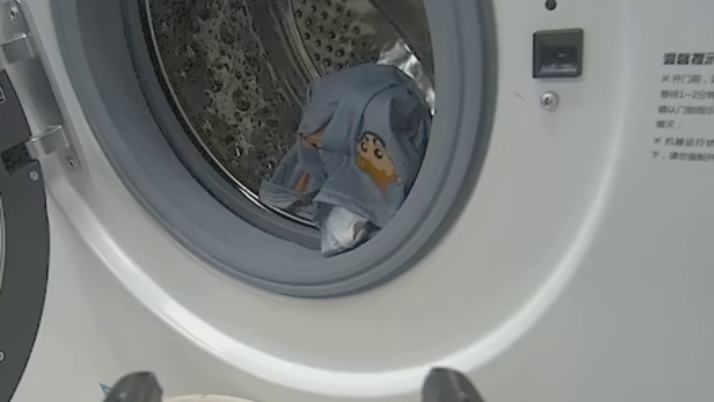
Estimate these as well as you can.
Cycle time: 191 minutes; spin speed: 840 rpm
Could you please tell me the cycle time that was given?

The cycle time given is 191 minutes.

What's the camera's distance to the spot @ (31, 98) in centimetres? Leave out the unit.

54.9

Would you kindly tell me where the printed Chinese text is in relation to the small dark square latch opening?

The printed Chinese text is to the right of the small dark square latch opening.

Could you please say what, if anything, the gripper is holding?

The gripper does not appear to be holding anything.

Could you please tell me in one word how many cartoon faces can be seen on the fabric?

One

